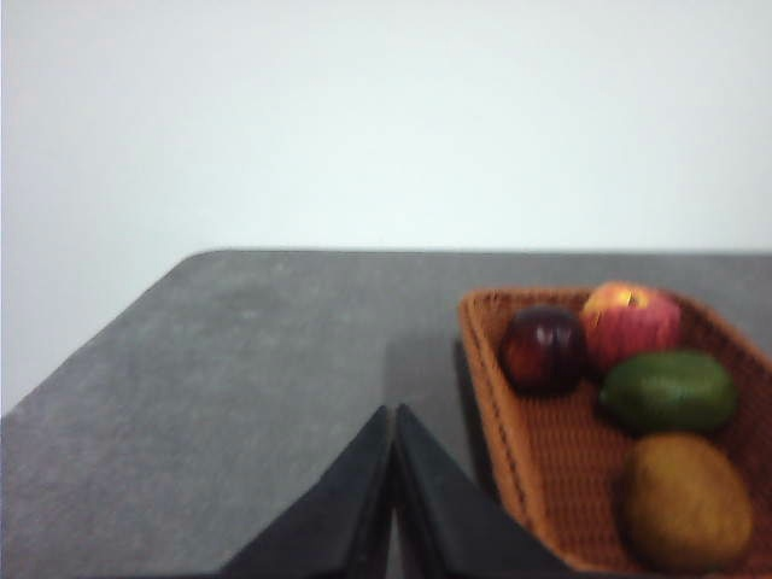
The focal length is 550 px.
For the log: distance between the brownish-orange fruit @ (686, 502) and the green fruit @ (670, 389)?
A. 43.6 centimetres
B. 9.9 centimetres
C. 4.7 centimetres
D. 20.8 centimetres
B
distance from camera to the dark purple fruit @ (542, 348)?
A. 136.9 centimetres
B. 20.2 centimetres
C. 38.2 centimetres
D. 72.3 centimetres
C
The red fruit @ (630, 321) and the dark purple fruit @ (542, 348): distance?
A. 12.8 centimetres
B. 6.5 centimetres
B
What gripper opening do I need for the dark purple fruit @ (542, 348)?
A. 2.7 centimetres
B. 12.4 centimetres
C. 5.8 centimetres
C
